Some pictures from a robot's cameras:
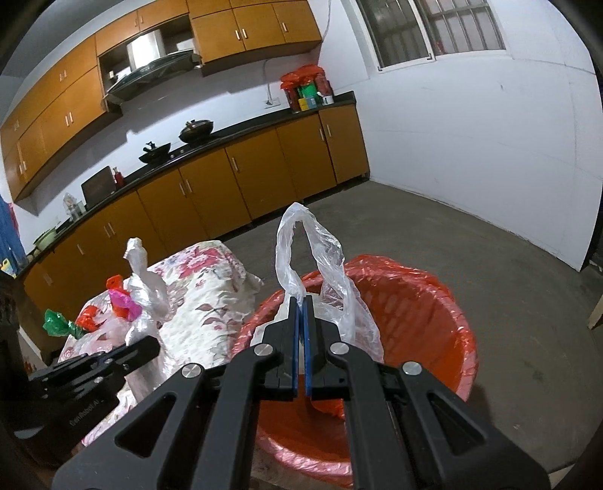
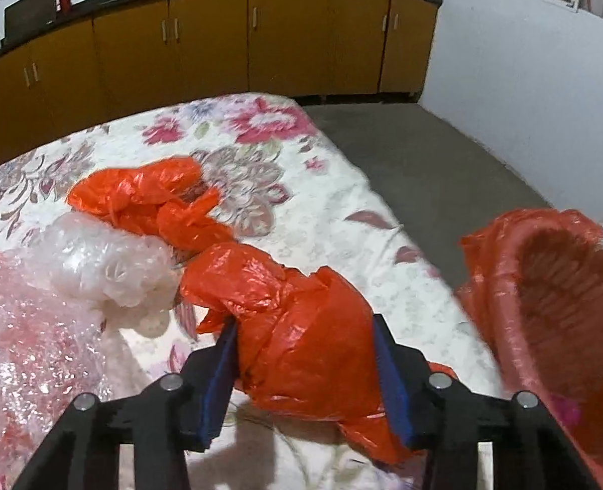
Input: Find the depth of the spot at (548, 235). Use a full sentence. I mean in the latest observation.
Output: Seen from the camera, the spot at (548, 235) lies at a depth of 23.5 cm.
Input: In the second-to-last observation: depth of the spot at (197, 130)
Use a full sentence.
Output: The distance between the lens and the spot at (197, 130) is 153.3 cm.
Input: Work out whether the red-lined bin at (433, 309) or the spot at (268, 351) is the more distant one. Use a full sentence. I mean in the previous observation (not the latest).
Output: Out of the red-lined bin at (433, 309) and the spot at (268, 351), the one further from the camera is the red-lined bin at (433, 309).
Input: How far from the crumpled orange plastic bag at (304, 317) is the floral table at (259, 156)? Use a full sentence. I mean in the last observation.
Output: The Euclidean distance from the floral table at (259, 156) to the crumpled orange plastic bag at (304, 317) measures 21.3 cm.
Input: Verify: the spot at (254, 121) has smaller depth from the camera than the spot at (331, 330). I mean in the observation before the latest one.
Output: no
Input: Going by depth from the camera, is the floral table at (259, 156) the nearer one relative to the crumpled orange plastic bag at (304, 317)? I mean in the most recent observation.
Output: no
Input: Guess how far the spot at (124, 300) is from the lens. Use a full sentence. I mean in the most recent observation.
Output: The range from the camera to the spot at (124, 300) is 13.8 cm.
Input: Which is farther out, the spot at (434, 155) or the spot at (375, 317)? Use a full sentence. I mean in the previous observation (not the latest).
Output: Between the spot at (434, 155) and the spot at (375, 317), the one lying at greater depth is the spot at (434, 155).
